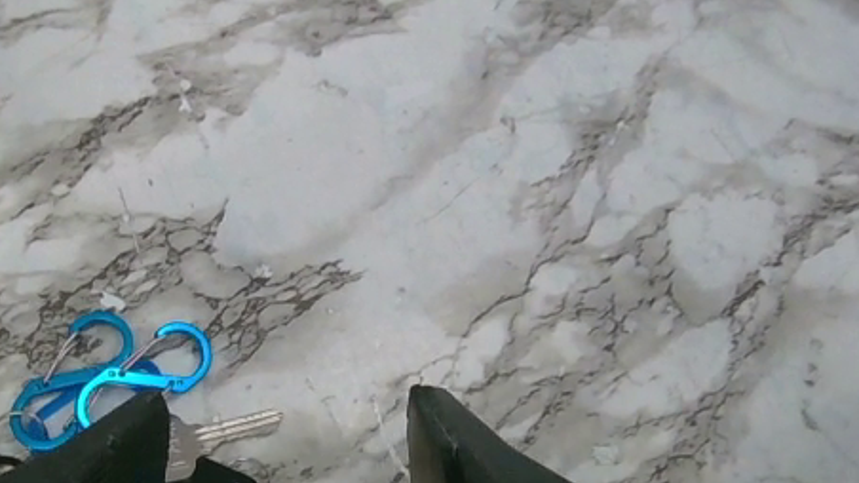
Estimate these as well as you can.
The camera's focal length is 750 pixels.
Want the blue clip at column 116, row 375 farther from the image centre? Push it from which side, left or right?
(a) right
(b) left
a
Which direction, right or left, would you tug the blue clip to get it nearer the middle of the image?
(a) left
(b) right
b
